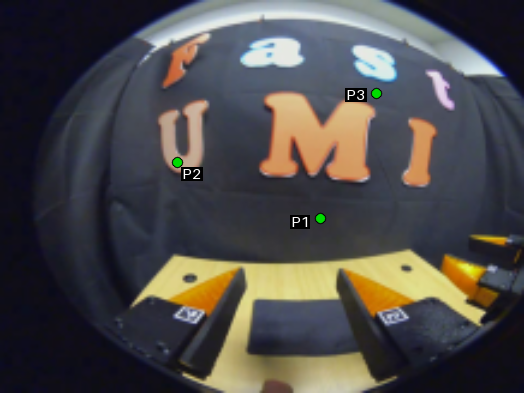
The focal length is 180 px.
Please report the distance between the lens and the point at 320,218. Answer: About 55.9cm from the camera.
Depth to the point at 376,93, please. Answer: Close to 39.0cm.
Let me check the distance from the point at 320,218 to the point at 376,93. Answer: That's roughly 53.9cm.
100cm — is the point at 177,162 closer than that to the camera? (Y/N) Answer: Y.
